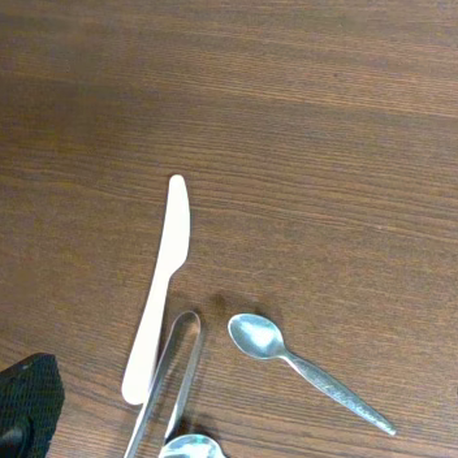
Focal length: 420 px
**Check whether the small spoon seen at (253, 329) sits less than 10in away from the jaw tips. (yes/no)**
yes

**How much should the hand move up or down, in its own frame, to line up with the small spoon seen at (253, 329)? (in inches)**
down by 5

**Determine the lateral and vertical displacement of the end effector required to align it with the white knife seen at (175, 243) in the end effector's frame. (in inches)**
left by 3, down by 4

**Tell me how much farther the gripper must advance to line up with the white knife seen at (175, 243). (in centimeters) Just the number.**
23

